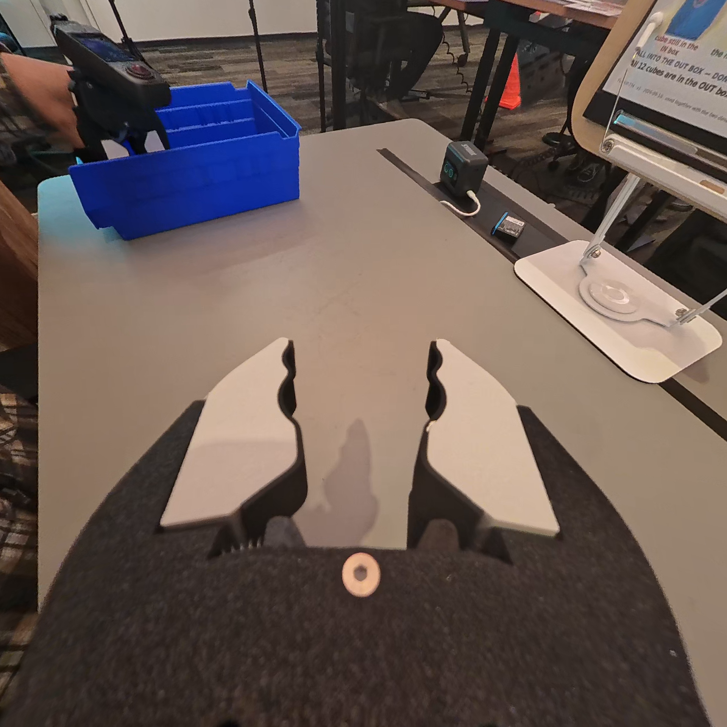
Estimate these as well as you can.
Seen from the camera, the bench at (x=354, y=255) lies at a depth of 43.6 centimeters.
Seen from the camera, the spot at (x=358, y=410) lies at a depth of 30.5 centimeters.
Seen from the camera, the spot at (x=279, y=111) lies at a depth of 45.4 centimeters.
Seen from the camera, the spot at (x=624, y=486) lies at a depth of 27.6 centimeters.
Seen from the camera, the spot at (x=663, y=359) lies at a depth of 35.4 centimeters.
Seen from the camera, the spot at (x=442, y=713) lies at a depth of 3.7 centimeters.
